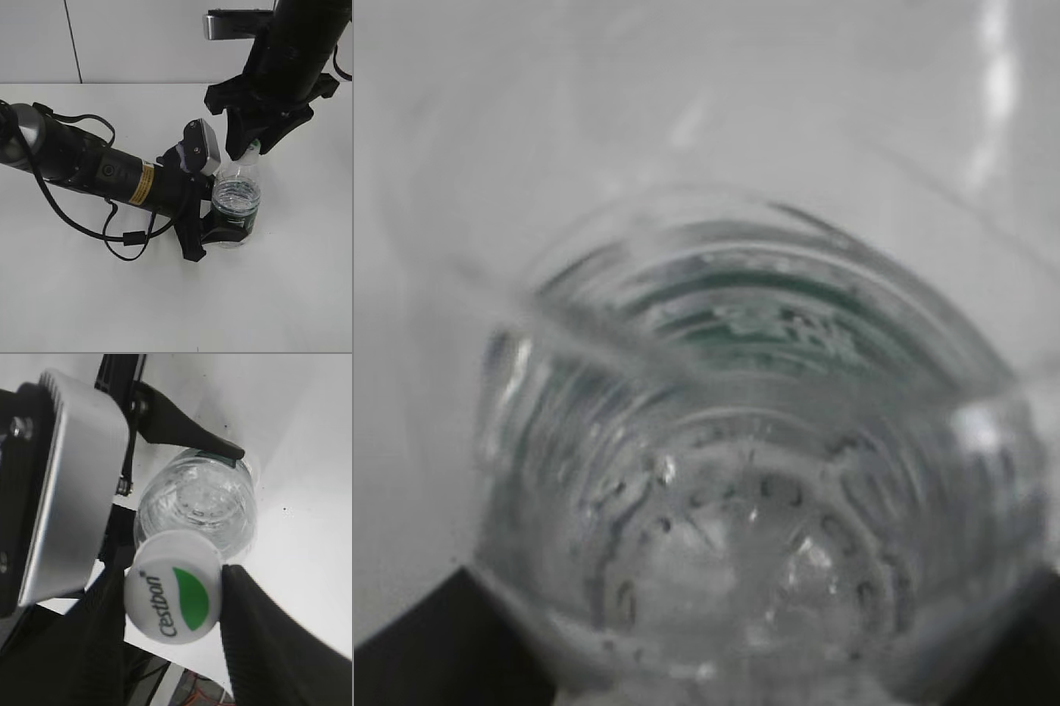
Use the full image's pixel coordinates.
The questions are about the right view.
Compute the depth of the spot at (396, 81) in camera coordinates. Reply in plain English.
The spot at (396, 81) has a depth from the camera of 263 mm.
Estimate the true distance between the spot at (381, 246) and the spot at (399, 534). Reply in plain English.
The actual distance between the spot at (381, 246) and the spot at (399, 534) is close to 94 mm.
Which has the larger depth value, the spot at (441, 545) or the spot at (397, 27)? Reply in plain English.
Of the spot at (441, 545) and the spot at (397, 27), the one farther from the camera is the spot at (397, 27).
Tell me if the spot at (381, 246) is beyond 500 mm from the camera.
Nope
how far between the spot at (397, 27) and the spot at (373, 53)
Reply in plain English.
The actual distance between the spot at (397, 27) and the spot at (373, 53) is close to 16 mm.
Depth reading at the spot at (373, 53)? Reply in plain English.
In camera coordinates, the spot at (373, 53) has a depth of 279 mm.
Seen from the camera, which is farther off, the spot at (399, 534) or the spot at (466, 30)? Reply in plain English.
Between the spot at (399, 534) and the spot at (466, 30), the object deeper in the scene is the spot at (466, 30).
